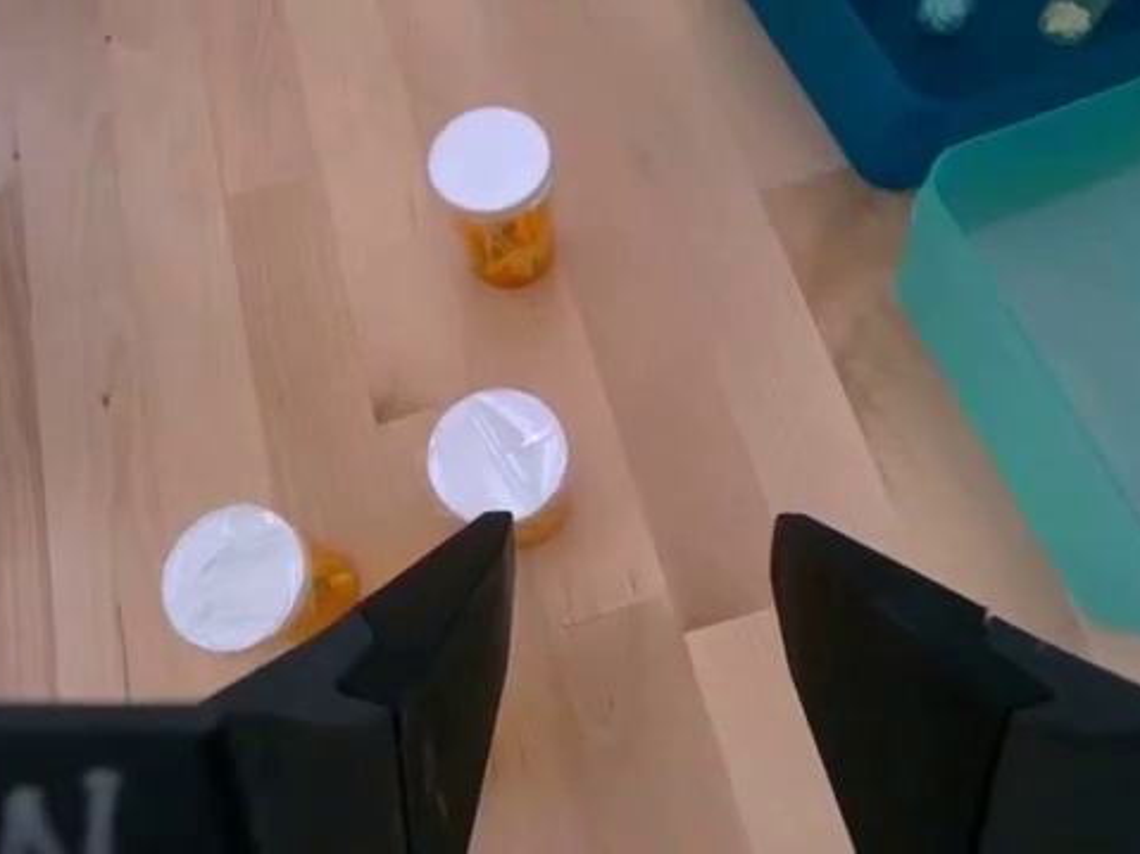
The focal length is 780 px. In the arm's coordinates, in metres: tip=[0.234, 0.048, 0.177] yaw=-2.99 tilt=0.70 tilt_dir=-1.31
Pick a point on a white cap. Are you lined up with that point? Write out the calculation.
White cap: pixel (236, 560)
Going straight down, the gripper lands at: (653, 646)
Offset right in the picture ≈ -0.127 m
Offset up in the picture ≈ 0.021 m
Picture right, in the arm's axes = (cos(yaw), sin(yaw)) = (cos(-2.99), sin(-2.99)) = (-0.989, -0.151)
Picture up, in the arm's axes = (-sin(yaw), cos(yaw)) = (0.151, -0.989)
Move = offset right * picture right + offset up * picture up = -0.127 * (-0.989, -0.151) + 0.021 * (0.151, -0.989) = (0.129, -0.002) m
New position = tip + move = (0.234, 0.048) + (0.129, -0.002) = (0.363, 0.046) m
Length of the move = sqrt(0.129^2 + (-0.002)^2) = 0.129 m
Lined up (within 0.02 m)? 0.129 >= 0.02, so no
